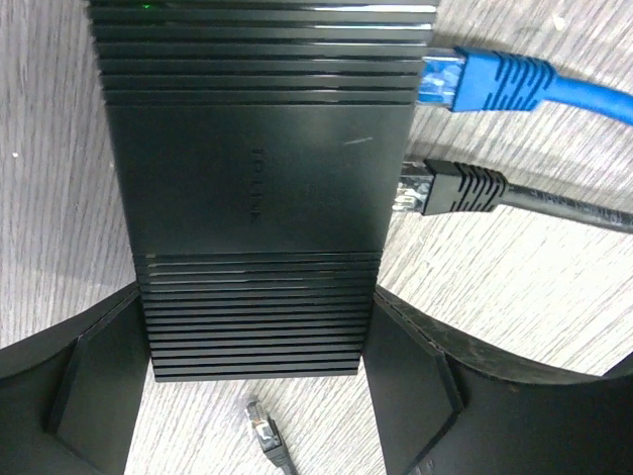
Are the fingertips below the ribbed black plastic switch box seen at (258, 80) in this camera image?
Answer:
yes
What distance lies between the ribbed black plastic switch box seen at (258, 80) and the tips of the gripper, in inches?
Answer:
3.2 inches
